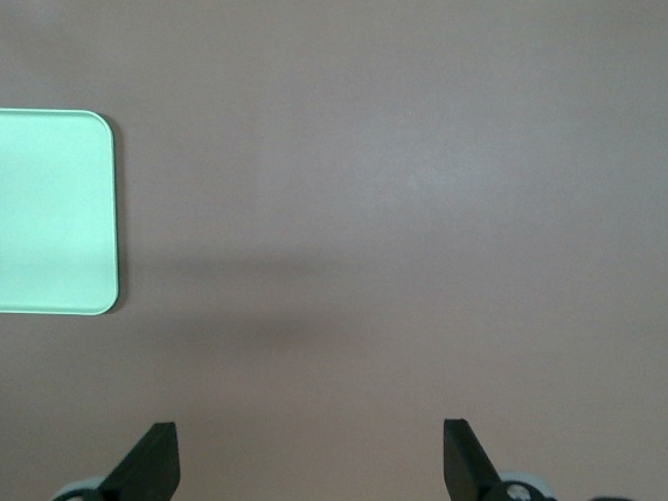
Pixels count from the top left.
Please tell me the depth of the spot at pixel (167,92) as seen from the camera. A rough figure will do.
58 centimeters

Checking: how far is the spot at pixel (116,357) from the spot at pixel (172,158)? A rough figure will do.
28 centimeters

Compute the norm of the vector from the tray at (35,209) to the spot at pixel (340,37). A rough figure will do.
46 centimeters

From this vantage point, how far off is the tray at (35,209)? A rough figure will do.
60 centimeters

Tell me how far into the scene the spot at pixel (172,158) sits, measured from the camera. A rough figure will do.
59 centimeters

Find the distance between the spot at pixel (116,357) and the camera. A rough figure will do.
62 centimeters

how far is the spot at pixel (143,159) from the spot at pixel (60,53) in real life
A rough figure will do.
17 centimeters

